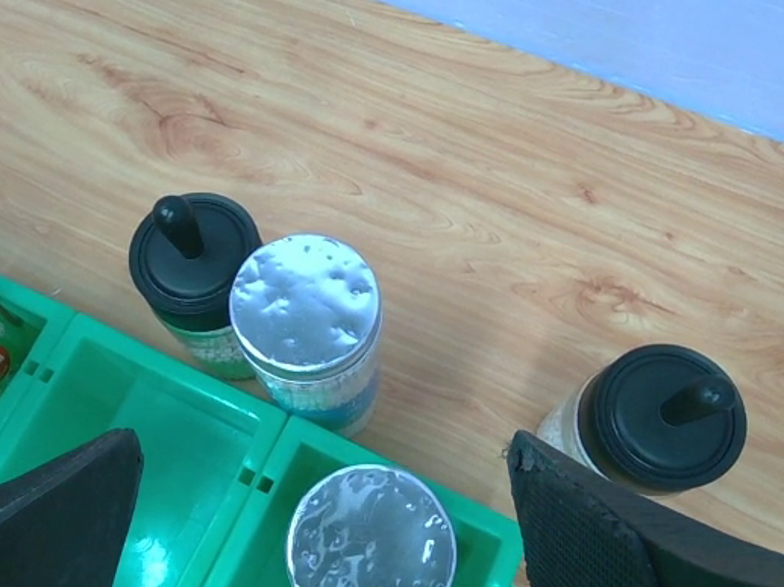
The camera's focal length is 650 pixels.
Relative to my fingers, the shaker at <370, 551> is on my right.
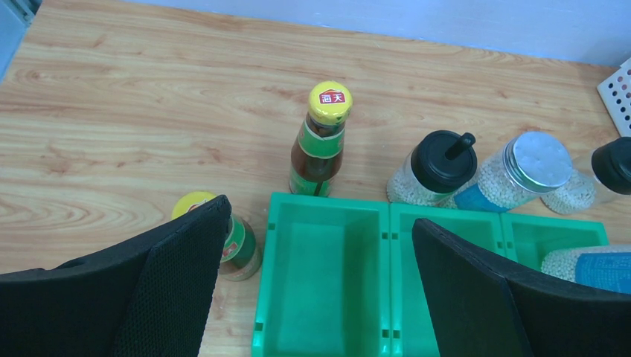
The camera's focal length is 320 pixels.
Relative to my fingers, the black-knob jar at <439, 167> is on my right.
